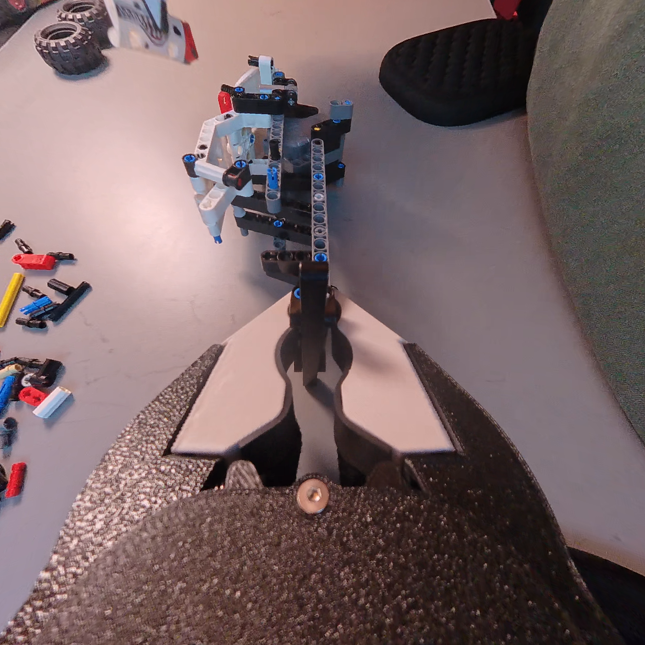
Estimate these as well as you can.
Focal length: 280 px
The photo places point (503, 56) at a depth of 0.271 meters.
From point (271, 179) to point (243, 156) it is 0.055 meters.
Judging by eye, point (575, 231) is 0.176 meters from the camera.
